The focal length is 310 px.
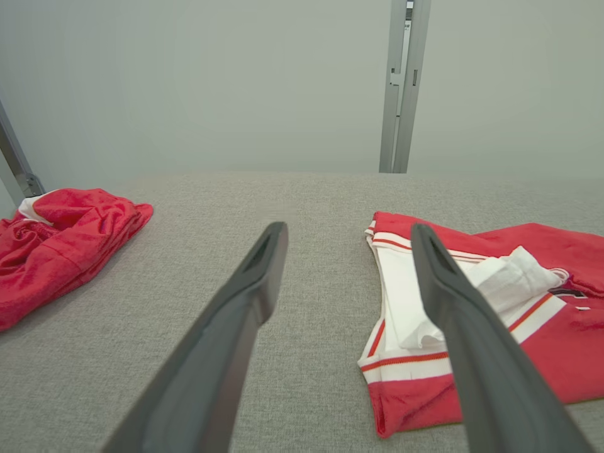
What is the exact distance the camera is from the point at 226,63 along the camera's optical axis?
2.377 feet

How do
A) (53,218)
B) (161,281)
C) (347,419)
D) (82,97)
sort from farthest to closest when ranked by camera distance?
(82,97)
(53,218)
(161,281)
(347,419)

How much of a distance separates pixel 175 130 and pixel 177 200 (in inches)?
18.09

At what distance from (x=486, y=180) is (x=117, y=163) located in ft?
3.03

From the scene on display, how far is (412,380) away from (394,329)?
0.120 feet

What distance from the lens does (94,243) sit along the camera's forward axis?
1.016 feet

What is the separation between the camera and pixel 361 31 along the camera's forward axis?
0.65 metres

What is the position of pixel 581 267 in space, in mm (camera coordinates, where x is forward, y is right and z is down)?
(264, 269, 41)

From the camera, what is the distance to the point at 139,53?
2.406 feet

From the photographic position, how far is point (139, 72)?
2.487 ft

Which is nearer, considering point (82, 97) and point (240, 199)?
point (240, 199)

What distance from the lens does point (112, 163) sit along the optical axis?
2.951ft

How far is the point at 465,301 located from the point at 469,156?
0.83 metres

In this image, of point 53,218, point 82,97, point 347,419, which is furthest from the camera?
point 82,97

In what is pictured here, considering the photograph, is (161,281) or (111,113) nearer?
(161,281)

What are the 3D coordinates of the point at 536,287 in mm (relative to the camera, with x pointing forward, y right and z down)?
(218, 182, 48)

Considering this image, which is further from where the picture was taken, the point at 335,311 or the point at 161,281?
the point at 161,281

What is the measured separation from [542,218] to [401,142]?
479 mm

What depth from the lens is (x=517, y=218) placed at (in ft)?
1.16

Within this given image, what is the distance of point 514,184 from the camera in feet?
1.45

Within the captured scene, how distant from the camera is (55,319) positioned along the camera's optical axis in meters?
0.28

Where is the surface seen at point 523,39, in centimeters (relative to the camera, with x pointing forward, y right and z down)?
(61.6, 49.8, -42.3)

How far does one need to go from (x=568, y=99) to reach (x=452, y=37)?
342 mm
